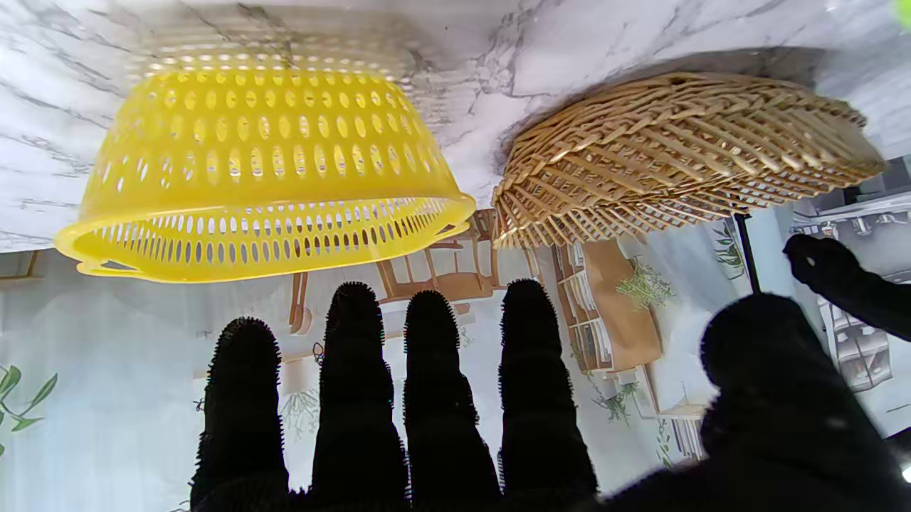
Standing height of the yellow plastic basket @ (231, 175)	7.1 cm.
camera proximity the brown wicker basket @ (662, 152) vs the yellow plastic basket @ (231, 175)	The yellow plastic basket.
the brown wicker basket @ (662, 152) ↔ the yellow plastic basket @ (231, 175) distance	20.8 cm.
